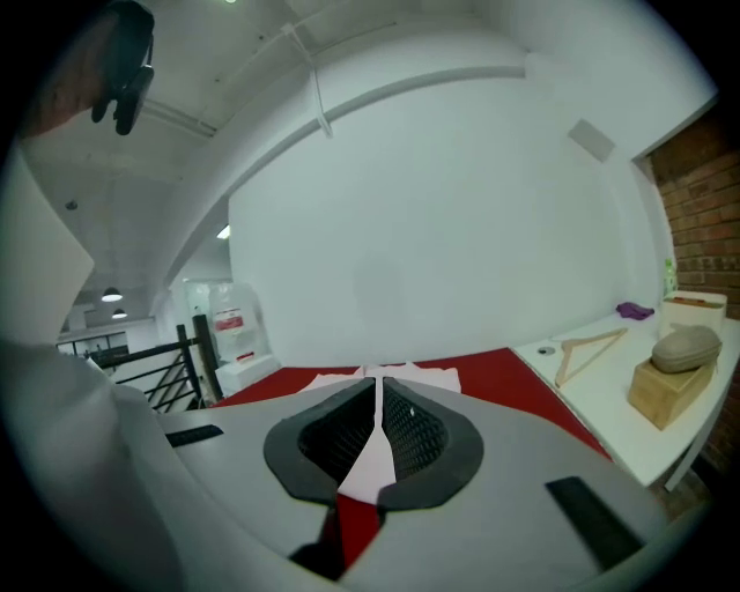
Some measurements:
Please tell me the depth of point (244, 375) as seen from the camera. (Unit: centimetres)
~72.2 cm
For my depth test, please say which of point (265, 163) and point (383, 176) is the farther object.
point (265, 163)
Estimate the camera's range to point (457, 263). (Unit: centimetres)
~63.1 cm
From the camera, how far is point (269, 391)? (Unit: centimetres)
~64.5 cm
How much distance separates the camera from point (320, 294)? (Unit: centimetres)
~82.8 cm
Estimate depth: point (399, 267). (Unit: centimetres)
~70.1 cm
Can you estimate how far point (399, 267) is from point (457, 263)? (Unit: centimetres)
~22.8 cm
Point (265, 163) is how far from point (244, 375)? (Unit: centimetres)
~134.9 cm
